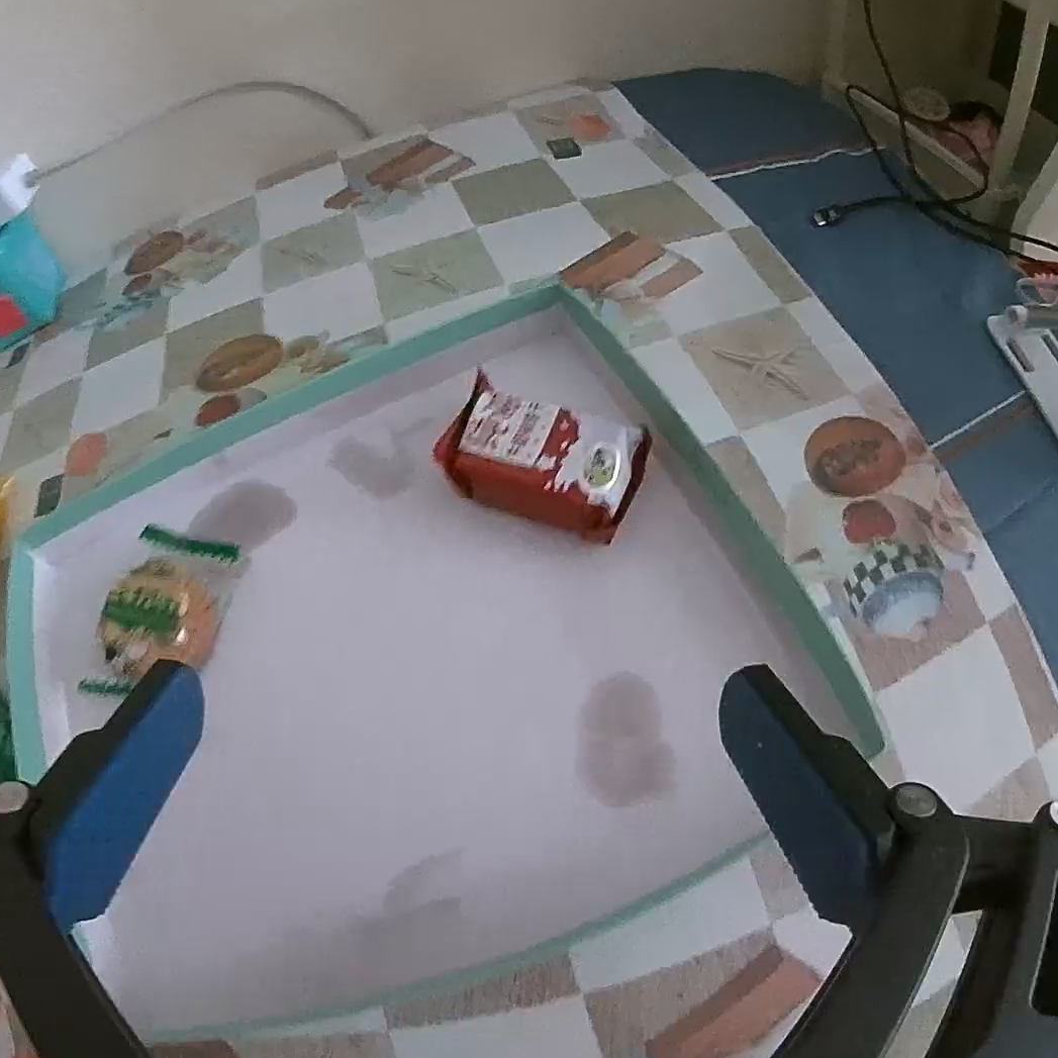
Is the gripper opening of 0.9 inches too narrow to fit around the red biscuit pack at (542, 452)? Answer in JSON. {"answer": true}
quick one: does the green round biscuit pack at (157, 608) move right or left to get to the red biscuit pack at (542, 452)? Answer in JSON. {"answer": "right"}
